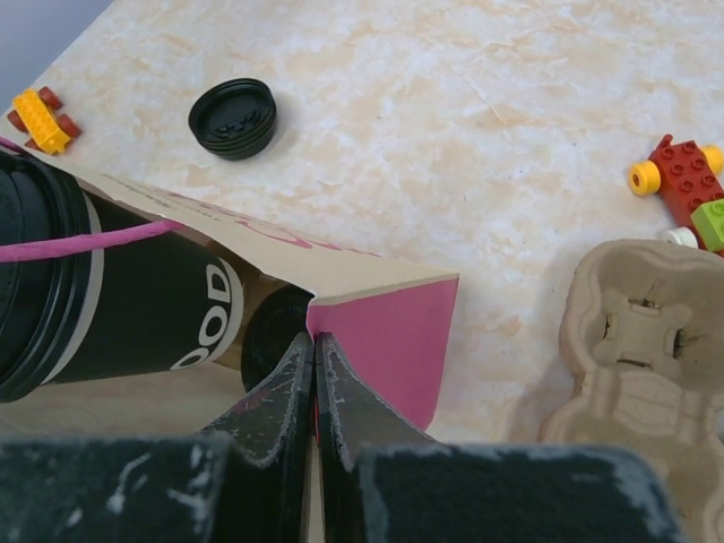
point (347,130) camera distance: 50.9 centimetres
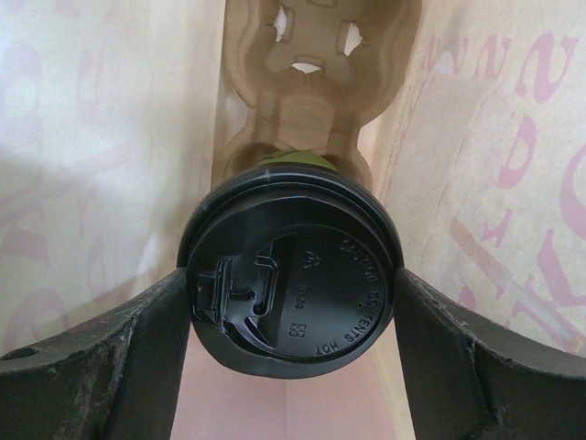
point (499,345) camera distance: 7.9 centimetres
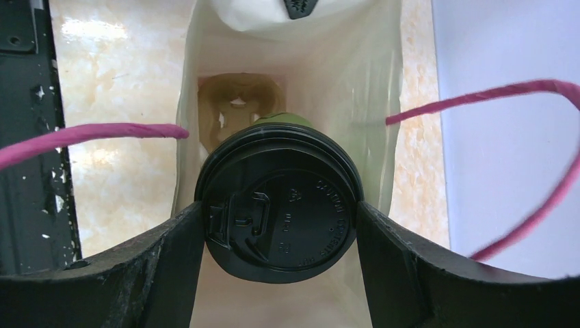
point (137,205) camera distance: 35.8 centimetres
